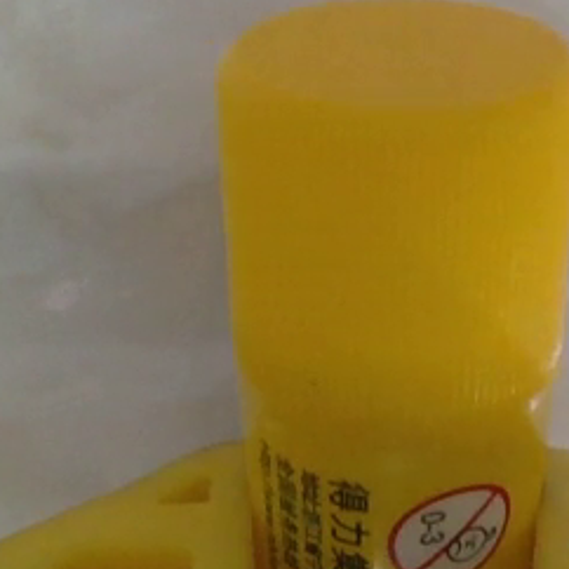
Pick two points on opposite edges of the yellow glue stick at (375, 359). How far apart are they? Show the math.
Physical span: about 2.3 cm
Edge pixels: (238, 359), (558, 359)
Apparent span = 558 - 238 = 320 px
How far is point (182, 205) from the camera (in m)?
0.105
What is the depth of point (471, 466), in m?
0.065
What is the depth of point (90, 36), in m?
0.097
